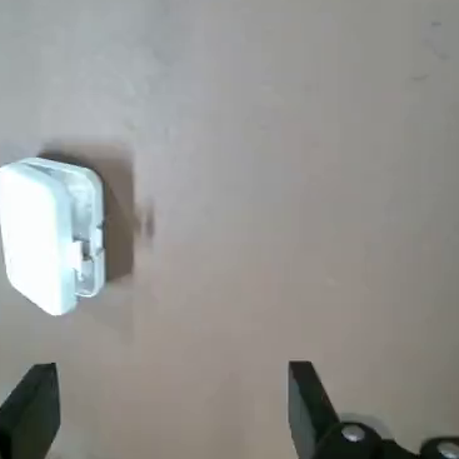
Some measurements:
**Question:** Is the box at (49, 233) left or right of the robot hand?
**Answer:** left

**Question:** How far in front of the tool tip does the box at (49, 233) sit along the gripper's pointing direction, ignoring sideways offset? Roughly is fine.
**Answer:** approximately 19 cm

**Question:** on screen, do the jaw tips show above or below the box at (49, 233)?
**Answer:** below

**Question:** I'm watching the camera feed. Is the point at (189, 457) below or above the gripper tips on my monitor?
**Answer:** below

